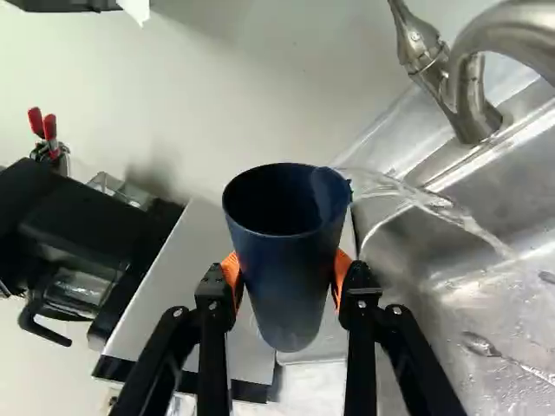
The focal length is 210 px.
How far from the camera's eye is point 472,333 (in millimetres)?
368

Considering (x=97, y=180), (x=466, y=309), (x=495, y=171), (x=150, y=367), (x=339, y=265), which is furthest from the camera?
(x=97, y=180)

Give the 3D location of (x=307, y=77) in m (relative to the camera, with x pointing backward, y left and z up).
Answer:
(-0.374, -0.041, 0.250)

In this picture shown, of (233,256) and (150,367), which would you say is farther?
(233,256)

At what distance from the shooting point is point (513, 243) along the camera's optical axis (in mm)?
361

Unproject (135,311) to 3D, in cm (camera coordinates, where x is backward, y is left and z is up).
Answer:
(-33.4, 24.3, -15.7)

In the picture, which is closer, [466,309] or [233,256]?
[233,256]

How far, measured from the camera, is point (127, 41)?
0.358m

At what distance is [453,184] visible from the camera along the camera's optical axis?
1.065 ft

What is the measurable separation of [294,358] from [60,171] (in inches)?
25.47

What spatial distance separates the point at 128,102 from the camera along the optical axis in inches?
17.24

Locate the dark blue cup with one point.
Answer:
(290, 278)

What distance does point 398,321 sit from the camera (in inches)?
4.45

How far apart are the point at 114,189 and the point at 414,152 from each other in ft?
2.153

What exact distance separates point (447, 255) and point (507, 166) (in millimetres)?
199

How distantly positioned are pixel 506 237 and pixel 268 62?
527mm

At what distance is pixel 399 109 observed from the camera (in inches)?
14.88

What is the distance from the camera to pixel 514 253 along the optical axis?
362 millimetres
